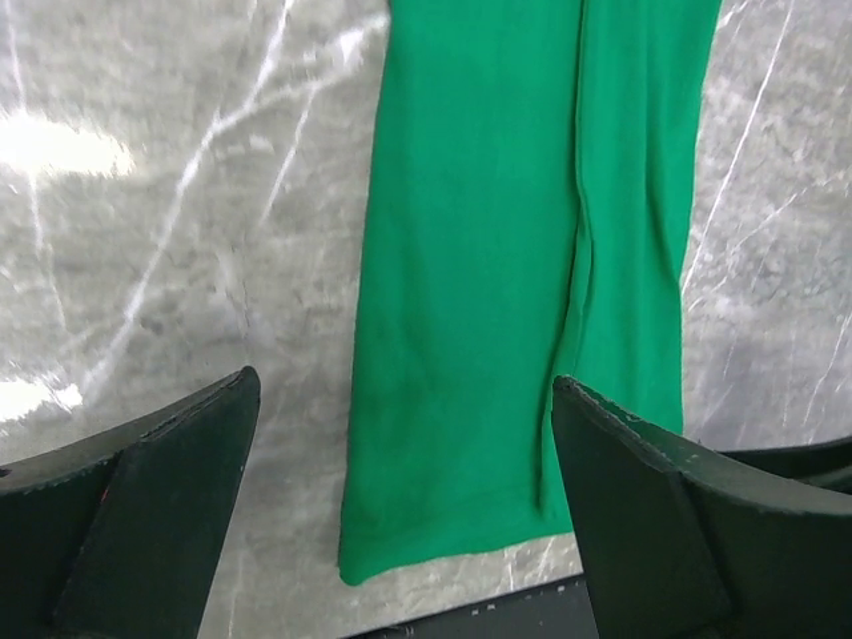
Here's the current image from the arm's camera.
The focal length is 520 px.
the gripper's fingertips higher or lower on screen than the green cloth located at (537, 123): lower
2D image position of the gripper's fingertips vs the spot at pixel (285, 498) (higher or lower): higher
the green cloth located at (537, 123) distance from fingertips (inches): 7
